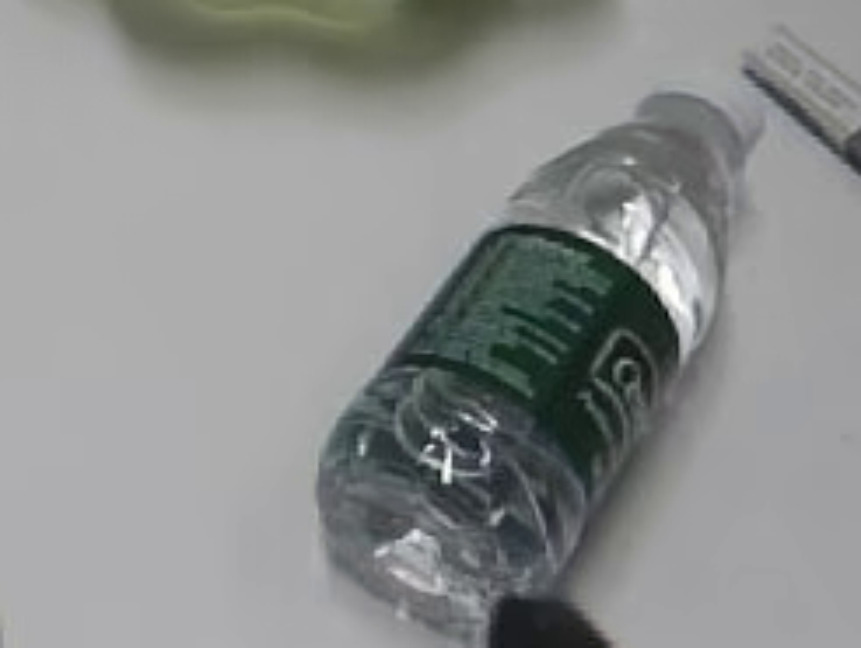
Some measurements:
width of the bottle: 56 mm
the bottle depth: 370 mm
